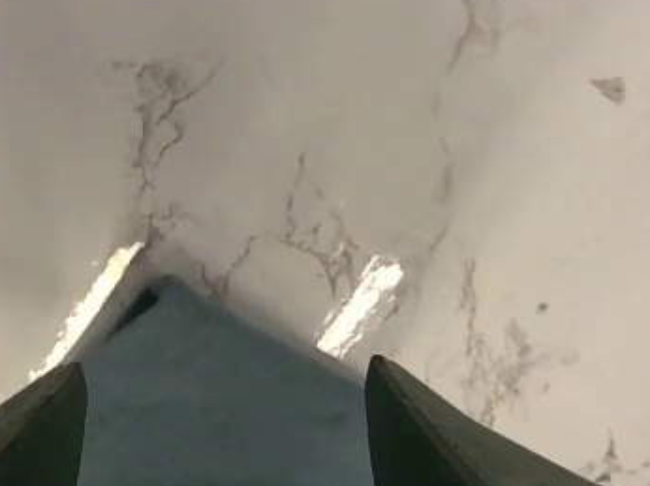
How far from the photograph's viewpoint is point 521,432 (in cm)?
23.8

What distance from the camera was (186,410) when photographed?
0.602ft

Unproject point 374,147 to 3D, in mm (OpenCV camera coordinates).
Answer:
(11, -22, 174)

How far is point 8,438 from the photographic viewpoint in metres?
0.096

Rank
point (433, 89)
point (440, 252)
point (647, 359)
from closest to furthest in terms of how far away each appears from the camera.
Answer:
point (433, 89) < point (440, 252) < point (647, 359)

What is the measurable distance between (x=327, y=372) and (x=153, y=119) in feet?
0.276

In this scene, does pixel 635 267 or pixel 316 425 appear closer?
pixel 316 425

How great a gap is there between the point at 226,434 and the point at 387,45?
0.105 metres

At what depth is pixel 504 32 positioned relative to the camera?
175 millimetres

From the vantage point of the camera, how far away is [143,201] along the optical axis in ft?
0.512

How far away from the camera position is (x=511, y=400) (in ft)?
0.756

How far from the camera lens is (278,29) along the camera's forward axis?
0.153 m

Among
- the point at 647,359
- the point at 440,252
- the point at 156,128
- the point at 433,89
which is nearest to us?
the point at 156,128

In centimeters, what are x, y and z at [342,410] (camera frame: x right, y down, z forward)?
(0.5, 4.6, 20.4)

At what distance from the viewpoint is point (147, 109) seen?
14.9cm

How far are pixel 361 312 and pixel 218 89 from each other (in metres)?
0.071

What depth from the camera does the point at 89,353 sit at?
166mm

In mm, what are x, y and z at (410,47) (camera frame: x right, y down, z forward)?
(18, -42, 167)

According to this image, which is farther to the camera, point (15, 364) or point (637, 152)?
point (637, 152)

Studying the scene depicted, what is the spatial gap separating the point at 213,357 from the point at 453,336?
0.228 feet

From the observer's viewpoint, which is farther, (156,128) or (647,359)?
(647,359)

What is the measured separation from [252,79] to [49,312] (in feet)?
0.221

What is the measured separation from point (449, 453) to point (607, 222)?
13.5cm
